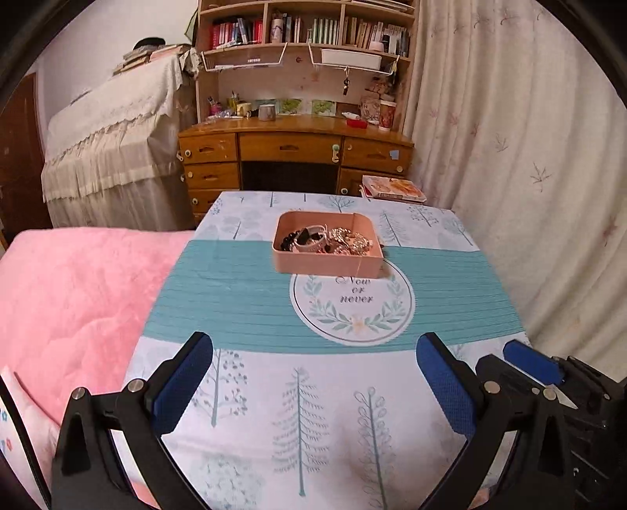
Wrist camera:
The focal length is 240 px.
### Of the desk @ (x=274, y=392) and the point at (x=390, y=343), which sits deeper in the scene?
The more distant is the point at (x=390, y=343).

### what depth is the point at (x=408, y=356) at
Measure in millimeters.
Close to 298 mm.

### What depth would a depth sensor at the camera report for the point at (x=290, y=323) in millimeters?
I'd say 331 mm.

